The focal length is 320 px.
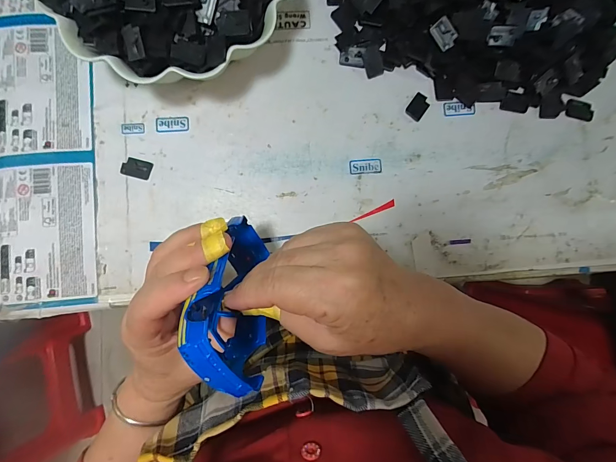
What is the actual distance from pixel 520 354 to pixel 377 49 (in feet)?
1.00

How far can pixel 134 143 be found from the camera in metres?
0.33

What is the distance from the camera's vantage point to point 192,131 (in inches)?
13.04

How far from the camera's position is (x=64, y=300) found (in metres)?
0.32

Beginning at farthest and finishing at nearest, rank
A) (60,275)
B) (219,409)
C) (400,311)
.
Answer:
1. (60,275)
2. (219,409)
3. (400,311)

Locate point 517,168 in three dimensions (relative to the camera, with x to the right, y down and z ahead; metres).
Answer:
(0.214, -0.063, 0.331)

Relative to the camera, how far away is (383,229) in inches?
12.94

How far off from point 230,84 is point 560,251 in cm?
38.0

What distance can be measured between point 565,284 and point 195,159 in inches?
43.46

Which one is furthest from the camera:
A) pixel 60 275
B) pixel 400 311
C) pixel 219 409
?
pixel 60 275

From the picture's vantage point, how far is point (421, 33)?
12.64 inches

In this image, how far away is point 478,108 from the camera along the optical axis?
338mm

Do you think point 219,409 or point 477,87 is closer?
point 219,409

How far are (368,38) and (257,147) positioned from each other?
16.3 centimetres

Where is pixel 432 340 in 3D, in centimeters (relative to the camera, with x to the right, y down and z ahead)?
(7.6, 6.8, 19.9)

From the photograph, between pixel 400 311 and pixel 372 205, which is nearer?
pixel 400 311

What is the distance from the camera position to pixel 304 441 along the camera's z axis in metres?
0.21

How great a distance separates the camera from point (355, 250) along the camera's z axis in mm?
175

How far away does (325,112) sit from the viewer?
33.6 cm

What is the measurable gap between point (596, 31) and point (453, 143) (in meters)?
0.18

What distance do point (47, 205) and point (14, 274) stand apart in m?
0.07

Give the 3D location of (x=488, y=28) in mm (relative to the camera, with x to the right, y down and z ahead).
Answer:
(175, -195, 312)

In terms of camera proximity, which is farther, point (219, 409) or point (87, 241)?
point (87, 241)
